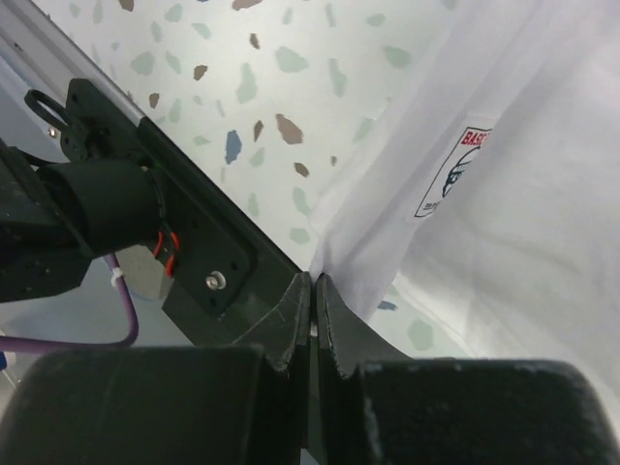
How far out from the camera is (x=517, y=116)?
0.506 ft

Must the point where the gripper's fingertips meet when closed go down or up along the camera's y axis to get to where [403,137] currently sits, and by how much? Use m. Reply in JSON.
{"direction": "up", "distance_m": 0.060}

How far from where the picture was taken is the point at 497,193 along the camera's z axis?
0.167 metres

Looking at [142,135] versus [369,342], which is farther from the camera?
[142,135]

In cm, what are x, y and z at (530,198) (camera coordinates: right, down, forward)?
(9.0, -1.7, 16.1)

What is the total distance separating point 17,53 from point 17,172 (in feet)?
0.704

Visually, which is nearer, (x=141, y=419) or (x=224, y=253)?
(x=141, y=419)

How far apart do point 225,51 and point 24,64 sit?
0.228 m

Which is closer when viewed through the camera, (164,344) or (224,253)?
(224,253)

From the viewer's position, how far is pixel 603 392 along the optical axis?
17.0 centimetres

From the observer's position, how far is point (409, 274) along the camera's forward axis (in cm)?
20.1

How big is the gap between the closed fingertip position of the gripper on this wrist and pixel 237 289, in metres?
0.123

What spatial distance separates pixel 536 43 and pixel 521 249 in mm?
83

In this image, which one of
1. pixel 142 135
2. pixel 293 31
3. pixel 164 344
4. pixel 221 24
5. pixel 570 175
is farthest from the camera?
pixel 164 344

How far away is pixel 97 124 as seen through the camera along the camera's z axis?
280 mm

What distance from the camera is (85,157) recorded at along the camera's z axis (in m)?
0.291

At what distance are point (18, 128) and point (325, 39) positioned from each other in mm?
339

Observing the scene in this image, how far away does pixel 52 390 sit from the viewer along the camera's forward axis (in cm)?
3.1

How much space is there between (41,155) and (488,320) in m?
0.400

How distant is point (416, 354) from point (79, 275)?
201mm

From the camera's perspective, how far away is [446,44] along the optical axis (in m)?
0.145

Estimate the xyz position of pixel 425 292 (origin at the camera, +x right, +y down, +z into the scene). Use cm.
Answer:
(5.6, 2.8, 19.9)

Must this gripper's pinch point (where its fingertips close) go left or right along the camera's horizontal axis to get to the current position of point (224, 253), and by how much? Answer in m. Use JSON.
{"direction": "left", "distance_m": 0.060}

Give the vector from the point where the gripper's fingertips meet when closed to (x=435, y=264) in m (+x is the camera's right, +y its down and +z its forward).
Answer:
(0.061, -0.005, 0.043)

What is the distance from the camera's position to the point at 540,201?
15.9cm

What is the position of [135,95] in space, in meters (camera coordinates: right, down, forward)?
(-0.129, -0.101, 0.267)

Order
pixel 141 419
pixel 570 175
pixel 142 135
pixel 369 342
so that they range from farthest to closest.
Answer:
pixel 142 135
pixel 570 175
pixel 369 342
pixel 141 419
